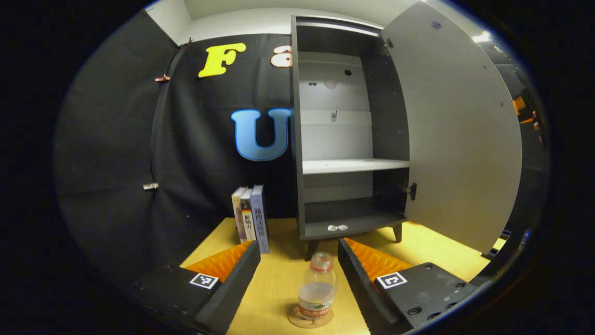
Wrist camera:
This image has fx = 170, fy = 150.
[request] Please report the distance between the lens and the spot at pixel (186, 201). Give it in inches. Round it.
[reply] 32 inches
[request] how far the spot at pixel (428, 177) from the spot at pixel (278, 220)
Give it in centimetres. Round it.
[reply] 74 centimetres
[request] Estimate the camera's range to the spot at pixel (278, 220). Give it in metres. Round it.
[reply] 0.86 metres
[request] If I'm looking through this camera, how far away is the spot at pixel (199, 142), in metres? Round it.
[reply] 0.79 metres
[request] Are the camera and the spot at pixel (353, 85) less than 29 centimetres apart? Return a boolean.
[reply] false
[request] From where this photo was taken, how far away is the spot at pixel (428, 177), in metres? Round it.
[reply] 0.37 metres
